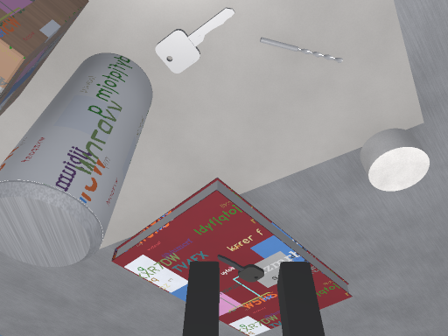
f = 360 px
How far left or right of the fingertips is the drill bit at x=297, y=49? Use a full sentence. Relative to the jaws, the side-to-side position of the drill bit at x=297, y=49 is 3.7 cm to the right.
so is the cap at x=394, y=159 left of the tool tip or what nope
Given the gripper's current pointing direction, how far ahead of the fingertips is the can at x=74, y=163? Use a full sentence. The fingertips would come level with the can at x=74, y=163 after a forward move of 4.7 cm.
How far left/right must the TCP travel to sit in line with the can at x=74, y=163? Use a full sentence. Seen from the wrist camera, the can at x=74, y=163 is offset from the fingertips by 7.2 cm to the left.
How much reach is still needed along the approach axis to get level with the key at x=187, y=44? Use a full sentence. Along where the gripper points, the separation between its tips and the key at x=187, y=44 is 15.7 cm.
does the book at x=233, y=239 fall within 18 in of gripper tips yep
